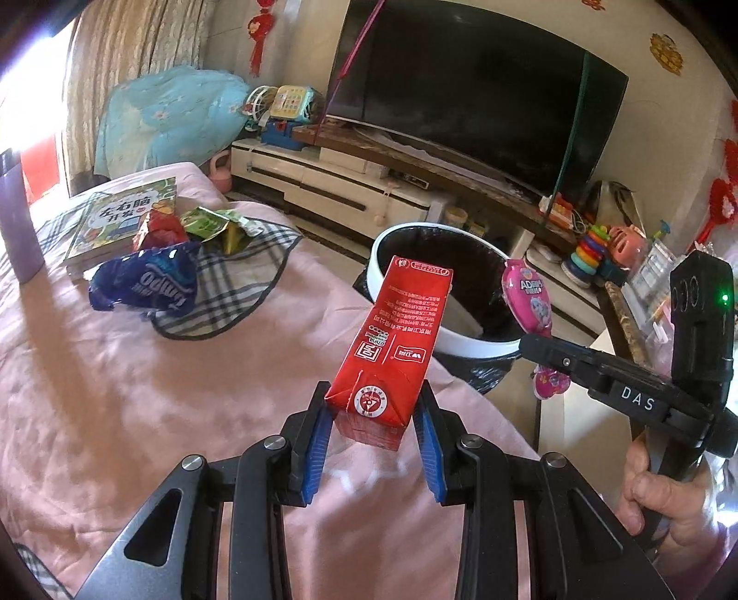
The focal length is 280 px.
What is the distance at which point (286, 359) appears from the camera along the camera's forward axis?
201 millimetres

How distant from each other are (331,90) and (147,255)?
120.4cm

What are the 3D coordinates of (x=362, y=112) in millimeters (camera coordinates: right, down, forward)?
(-53, -937, 1060)

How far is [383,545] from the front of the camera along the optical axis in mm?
124

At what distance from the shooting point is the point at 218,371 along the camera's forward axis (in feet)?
0.59

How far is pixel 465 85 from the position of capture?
794 mm

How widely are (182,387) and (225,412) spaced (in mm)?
39

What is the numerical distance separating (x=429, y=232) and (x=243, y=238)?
8.92 inches

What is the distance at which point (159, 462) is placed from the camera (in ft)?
0.40

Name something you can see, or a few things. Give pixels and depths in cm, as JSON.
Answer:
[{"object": "trash bin", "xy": [466, 344], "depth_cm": 22.5}, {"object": "red milk carton", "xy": [392, 333], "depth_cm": 12.0}, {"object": "checked cloth", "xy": [240, 286], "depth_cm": 24.1}, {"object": "bed", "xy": [139, 393], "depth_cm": 14.8}]

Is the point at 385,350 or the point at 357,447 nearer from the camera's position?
the point at 385,350

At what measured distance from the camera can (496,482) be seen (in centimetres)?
6.0

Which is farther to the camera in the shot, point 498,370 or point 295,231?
point 295,231

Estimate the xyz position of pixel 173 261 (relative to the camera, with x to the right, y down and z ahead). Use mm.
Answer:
(-153, -43, 176)

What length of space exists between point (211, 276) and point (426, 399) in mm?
234

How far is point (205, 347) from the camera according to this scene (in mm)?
191

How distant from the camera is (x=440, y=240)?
36.1 centimetres

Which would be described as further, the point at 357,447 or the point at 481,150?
the point at 481,150
